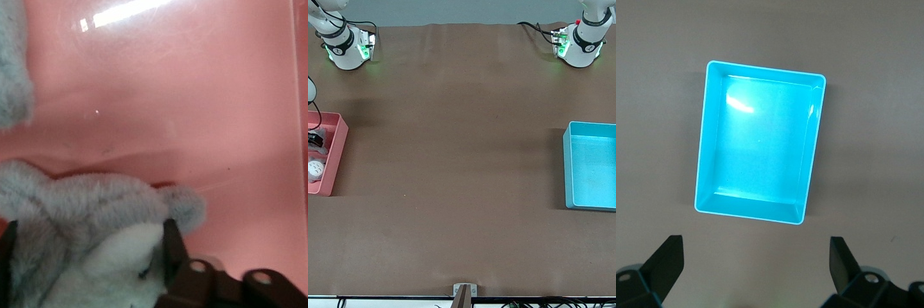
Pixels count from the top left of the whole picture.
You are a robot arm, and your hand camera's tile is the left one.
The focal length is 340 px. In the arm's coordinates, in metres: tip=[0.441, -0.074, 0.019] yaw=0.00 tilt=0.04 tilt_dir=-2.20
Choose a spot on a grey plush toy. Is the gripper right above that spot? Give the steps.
Grey plush toy: at (95, 236)
Where the gripper would land: (92, 233)
Gap right in the picture ≈ 0.003 m
Gap up in the picture ≈ 0.011 m
Picture right, in the arm's axes = (cos(yaw), sin(yaw)) = (cos(0.00), sin(0.00)) = (1.000, 0.000)
Picture up, in the arm's axes = (-sin(yaw), cos(yaw)) = (0.000, 1.000)
Move = gap right × picture right + gap up × picture up = 0.003 × (1.000, 0.000) + 0.011 × (0.000, 1.000) = (0.003, 0.011) m
New position = tip + move = (0.441, -0.074) + (0.003, 0.011) = (0.444, -0.063) m
Distance to move = √(0.003² + 0.011²) = 0.011 m
Lined up (within 0.02 m)? 0.011 < 0.02, so yes
